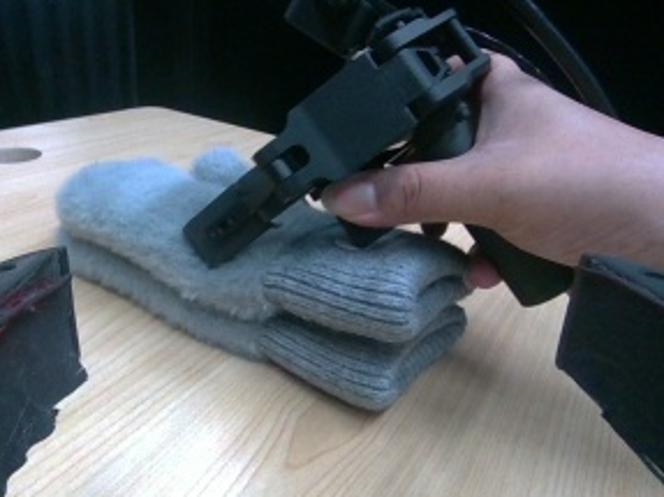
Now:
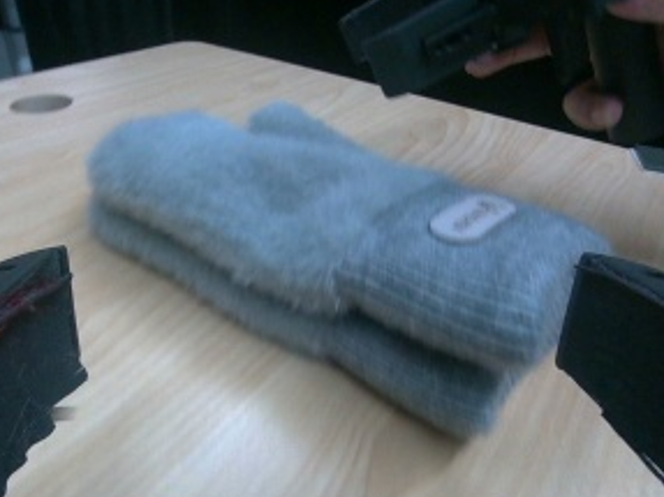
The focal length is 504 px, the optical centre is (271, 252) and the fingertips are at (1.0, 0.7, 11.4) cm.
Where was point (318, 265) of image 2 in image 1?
[248, 274]
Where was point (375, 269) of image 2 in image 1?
[292, 271]
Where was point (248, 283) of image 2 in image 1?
[194, 296]
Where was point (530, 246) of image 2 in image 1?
[405, 249]
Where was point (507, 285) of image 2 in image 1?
[387, 270]
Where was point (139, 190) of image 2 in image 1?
[104, 220]
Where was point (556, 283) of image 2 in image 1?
[423, 269]
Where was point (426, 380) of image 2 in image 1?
[339, 363]
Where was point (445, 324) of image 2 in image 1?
[344, 304]
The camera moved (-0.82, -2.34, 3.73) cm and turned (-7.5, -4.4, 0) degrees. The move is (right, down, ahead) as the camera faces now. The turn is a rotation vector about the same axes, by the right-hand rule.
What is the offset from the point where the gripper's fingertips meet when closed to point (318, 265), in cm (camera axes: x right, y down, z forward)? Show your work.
Match in image 1: (248, 274)
Lens distortion: small
Without the rotation = (248, 274) rotated by (7.5, 4.4, 0) degrees = (287, 208)
Disparity in y = 208 − 265 = -57 px
Pixels from centre = 208 − 252 = -44 px
Depth = (focal length × move down − pixels from centre × move ahead) / disparity = (504 × (-2.34) − (-44) × 3.73) / (-57) = (-1179.36 − (-164.12)) / (-57) = -1015.24 / (-57) = 17.8 cm
Right of the camera = (x − centre x) × depth / focal length = (318 − 271) × 17.8 / 504 = 1.7 cm
Down from the camera = (y − centre y) × depth / focal length = (265 − 252) × 17.8 / 504 = 0.5 cm
From the fingertips = (right, down, depth) − fingertips = (1.7, 0.5, 17.8) − (1.0, 0.7, 11.4) = (0.7, -0.2, 6.4) cm
Would the fingertips close on that exact spot? no
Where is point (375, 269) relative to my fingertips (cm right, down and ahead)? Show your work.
Match in image 1: (292, 271)
Lens distortion: small
Without the rotation = (292, 271) rotated by (7.5, 4.4, 0) degrees = (331, 205)
Disparity in y = 205 − 269 = -64 px
Pixels from centre = 205 − 252 = -47 px
Depth = (focal length × move down − pixels from centre × move ahead) / disparity = (504 × (-2.34) − (-47) × 3.73) / (-64) = (-1179.36 − (-175.31)) / (-64) = -1004.05 / (-64) = 15.7 cm
Right of the camera = (x − centre x) × depth / focal length = (375 − 271) × 15.7 / 504 = 3.2 cm
Down from the camera = (y − centre y) × depth / focal length = (269 − 252) × 15.7 / 504 = 0.5 cm
From the fingertips = (right, down, depth) − fingertips = (3.2, 0.5, 15.7) − (1.0, 0.7, 11.4) = (2.2, -0.2, 4.3) cm
Would the fingertips close on that exact spot? no
